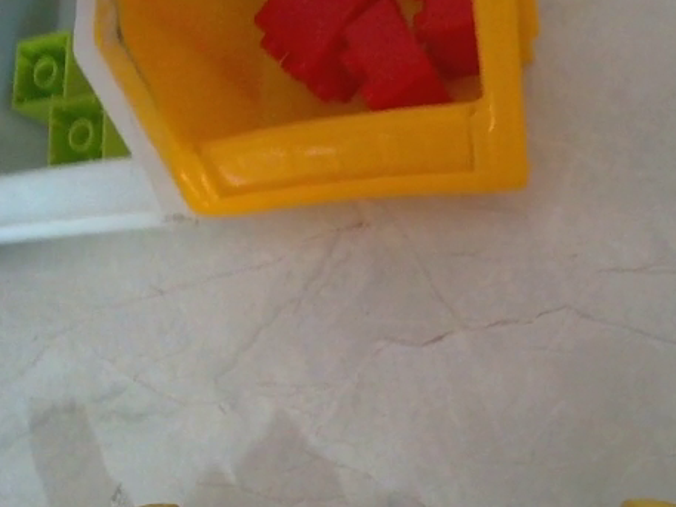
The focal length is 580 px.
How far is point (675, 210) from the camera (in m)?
0.19
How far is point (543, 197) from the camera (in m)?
0.20
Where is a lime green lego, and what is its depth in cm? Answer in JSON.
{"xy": [49, 76], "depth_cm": 26.2}
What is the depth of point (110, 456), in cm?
25.5
